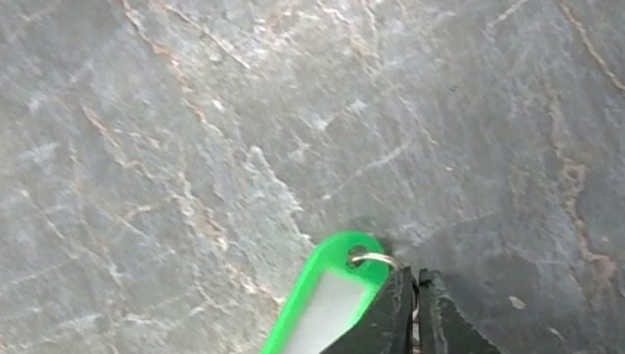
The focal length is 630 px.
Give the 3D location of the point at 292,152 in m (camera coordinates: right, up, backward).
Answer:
(-0.005, 0.006, -0.165)

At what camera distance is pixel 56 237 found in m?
0.18

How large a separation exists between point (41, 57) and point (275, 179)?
72mm

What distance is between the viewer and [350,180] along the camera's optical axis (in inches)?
6.33

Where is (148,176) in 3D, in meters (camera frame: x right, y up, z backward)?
(-0.042, 0.000, -0.177)

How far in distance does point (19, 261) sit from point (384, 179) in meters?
0.10

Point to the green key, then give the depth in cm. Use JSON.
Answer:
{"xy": [315, 319], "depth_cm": 16.4}

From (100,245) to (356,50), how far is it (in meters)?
0.09

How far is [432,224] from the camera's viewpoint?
6.10 inches

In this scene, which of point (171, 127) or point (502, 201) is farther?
point (171, 127)

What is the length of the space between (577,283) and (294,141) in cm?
7.9

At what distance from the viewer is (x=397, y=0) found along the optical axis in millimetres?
156

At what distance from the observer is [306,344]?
0.17 meters

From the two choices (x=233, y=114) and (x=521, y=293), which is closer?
(x=521, y=293)

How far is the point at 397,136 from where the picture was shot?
0.16 metres

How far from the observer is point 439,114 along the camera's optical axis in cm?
15.4

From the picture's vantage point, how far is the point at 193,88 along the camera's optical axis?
6.77 inches
